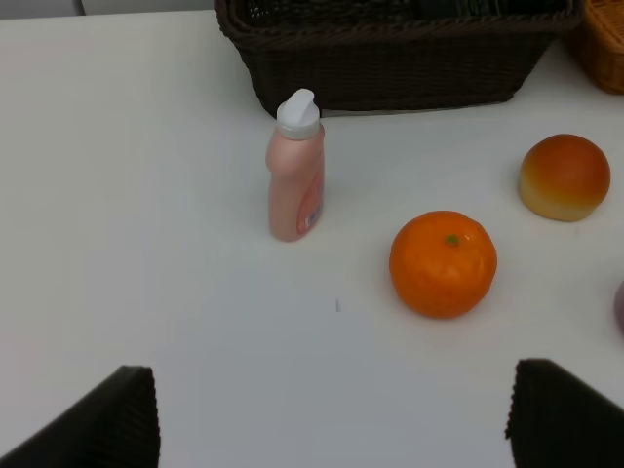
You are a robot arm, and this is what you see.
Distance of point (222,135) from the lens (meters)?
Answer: It's 0.516 m away.
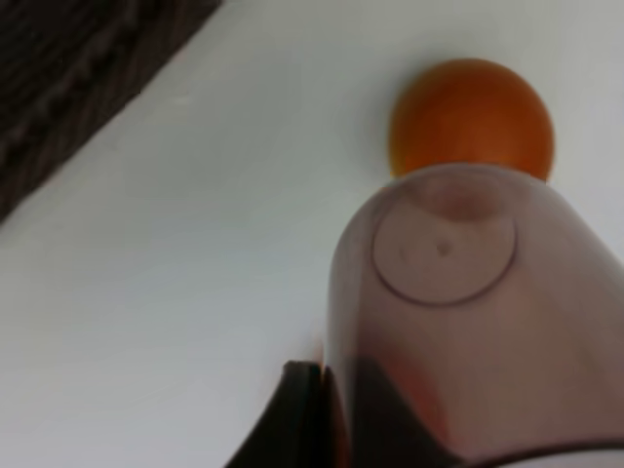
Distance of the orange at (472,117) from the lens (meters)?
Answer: It's 0.218 m away.
